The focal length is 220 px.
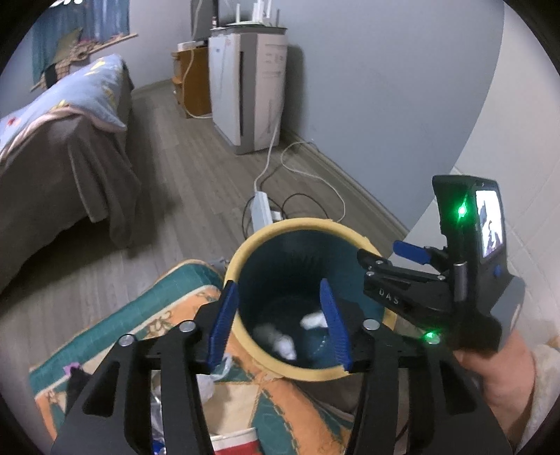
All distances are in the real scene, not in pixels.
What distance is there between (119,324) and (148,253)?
402 mm

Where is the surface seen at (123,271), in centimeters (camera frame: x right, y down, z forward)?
(-49.6, 13.0, 54.0)

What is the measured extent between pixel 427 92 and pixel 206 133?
108.6cm

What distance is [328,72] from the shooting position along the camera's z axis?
621 millimetres

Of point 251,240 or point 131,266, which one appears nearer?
point 251,240

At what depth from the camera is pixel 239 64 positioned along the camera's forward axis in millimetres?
627

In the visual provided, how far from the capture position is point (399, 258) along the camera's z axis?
0.504 m

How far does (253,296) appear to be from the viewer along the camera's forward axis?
0.414 meters

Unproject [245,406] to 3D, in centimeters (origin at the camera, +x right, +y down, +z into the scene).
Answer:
(-4.3, 22.2, 20.3)

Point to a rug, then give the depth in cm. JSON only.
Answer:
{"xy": [168, 308], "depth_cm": 27.1}

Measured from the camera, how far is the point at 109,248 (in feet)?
1.905

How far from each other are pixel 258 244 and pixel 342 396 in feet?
1.387

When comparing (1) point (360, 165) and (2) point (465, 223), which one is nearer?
(2) point (465, 223)

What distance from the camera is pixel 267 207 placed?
0.654 m

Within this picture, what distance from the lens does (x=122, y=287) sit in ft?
1.668

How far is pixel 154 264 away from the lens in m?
0.574

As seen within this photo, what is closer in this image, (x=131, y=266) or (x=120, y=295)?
(x=120, y=295)

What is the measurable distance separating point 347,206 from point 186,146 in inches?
33.35
